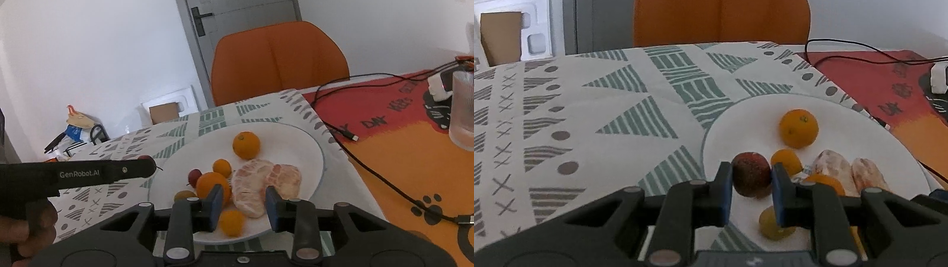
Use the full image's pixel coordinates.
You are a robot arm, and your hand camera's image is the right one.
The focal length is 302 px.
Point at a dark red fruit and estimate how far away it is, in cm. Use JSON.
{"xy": [752, 179], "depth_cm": 14.0}
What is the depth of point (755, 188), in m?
0.140
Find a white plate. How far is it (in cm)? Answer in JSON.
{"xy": [870, 147], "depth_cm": 29.3}
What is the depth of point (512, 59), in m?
1.147
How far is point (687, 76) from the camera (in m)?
0.370
